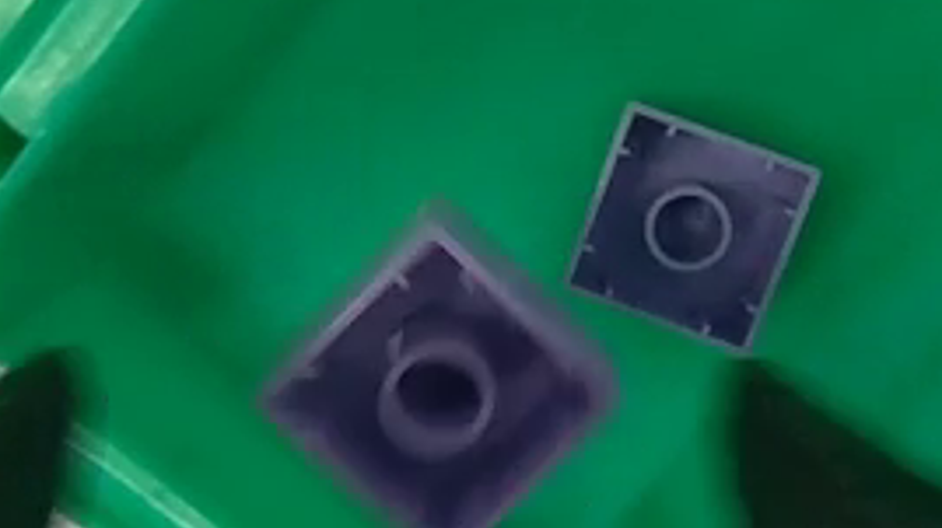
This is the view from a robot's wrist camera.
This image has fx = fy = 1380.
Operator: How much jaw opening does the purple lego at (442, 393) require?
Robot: It's about 4.3 cm across.
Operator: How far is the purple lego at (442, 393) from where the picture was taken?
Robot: Estimated at 22.7 cm.
